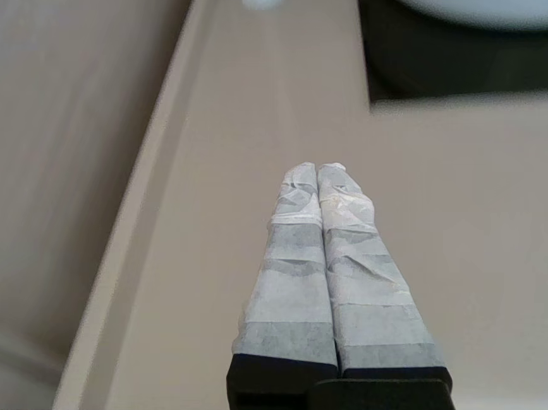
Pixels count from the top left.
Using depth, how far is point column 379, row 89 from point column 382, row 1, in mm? 147
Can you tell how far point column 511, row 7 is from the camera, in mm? 366
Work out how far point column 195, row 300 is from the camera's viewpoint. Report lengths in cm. 28.8
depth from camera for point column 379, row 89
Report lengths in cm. 37.6
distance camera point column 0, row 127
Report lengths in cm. 26.3
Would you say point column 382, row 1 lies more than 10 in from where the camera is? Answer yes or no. yes
